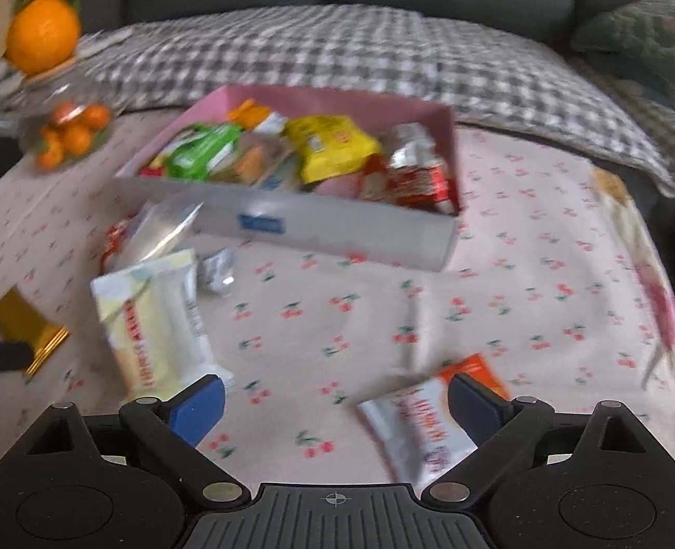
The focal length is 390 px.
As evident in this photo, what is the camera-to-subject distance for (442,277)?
0.246m

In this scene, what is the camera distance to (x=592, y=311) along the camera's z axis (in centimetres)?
22.5

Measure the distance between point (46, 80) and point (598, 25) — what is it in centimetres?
92.9

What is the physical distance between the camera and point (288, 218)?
0.803 ft

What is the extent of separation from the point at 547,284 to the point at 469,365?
10.4cm

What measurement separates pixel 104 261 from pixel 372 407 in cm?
19.7

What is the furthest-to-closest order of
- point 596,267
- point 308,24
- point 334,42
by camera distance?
point 308,24
point 334,42
point 596,267

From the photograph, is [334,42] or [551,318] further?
[334,42]

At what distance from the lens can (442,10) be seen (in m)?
0.667

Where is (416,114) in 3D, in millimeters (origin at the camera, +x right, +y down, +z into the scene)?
(79, -160, 360)

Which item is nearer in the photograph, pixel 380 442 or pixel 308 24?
pixel 380 442

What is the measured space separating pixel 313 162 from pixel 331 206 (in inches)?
2.05

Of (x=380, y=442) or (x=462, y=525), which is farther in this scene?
(x=380, y=442)

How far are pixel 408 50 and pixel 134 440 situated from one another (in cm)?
47.1

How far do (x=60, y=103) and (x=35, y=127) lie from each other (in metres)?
0.044

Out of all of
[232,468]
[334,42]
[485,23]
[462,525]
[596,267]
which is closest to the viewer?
[462,525]

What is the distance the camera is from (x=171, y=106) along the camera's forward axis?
1.380ft

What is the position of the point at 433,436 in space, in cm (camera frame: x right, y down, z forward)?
(4.4, 7.4, 16.3)

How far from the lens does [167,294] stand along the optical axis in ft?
0.640

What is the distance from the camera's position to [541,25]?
0.639m

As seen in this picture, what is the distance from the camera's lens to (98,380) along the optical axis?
18.9cm

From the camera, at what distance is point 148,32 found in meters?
0.673

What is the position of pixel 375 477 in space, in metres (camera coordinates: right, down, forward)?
(0.017, 0.092, 0.159)
